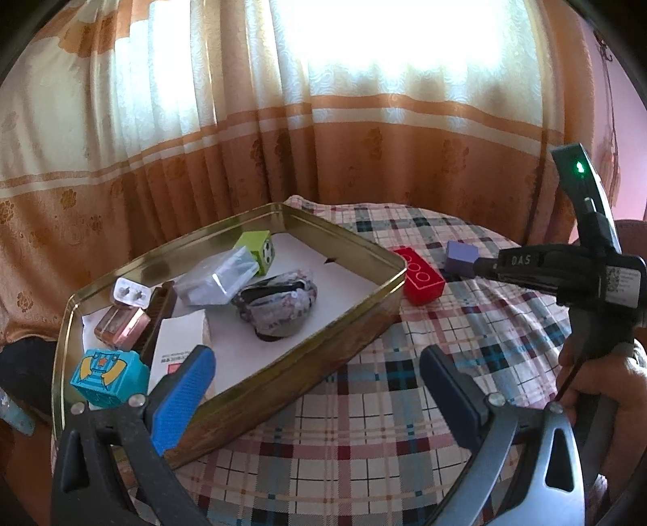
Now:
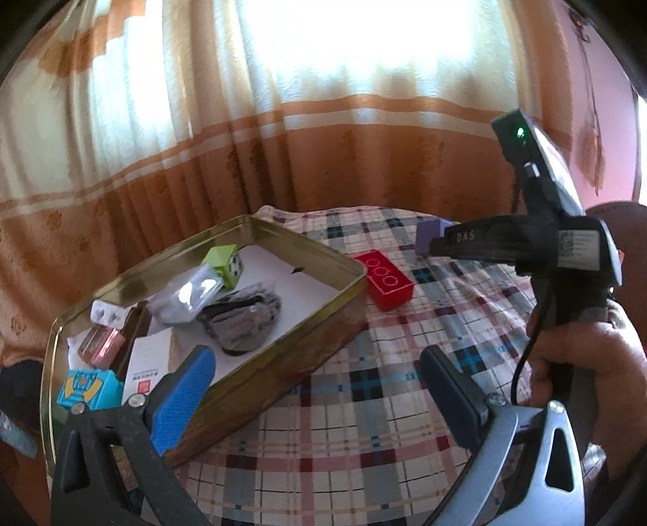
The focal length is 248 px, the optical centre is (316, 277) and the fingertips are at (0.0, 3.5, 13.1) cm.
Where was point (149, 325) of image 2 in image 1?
[174, 307]
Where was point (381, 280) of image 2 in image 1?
[415, 275]
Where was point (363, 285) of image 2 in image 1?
[403, 279]
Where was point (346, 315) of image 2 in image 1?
[385, 307]
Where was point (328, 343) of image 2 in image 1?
[367, 333]
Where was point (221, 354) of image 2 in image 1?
[256, 340]
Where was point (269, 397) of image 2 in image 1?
[308, 384]
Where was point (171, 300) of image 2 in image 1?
[204, 281]
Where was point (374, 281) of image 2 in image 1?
[408, 276]
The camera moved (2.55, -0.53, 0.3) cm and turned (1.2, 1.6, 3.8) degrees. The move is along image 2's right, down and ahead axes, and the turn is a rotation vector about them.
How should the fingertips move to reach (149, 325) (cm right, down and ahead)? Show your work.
In image 1: (174, 307)
Lens distortion: too large to triangulate
Depth by eye ≈ 20.7 cm
Right of the camera ≈ -17.0 cm
Down from the camera ≈ 4.9 cm
Offset = (right, down, depth) - fingertips = (-17.0, 4.9, 20.7) - (0.0, 3.5, 13.1) = (-17.0, 1.4, 7.6) cm
Between the fingers? no
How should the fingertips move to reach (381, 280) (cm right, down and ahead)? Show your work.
In image 1: (415, 275)
Lens distortion: too large to triangulate
Depth by eye ≈ 21.2 cm
Right of the camera ≈ 5.7 cm
Down from the camera ≈ 0.3 cm
Offset = (right, down, depth) - fingertips = (5.7, 0.3, 21.2) - (0.0, 3.5, 13.1) = (5.7, -3.2, 8.1) cm
Between the fingers? no
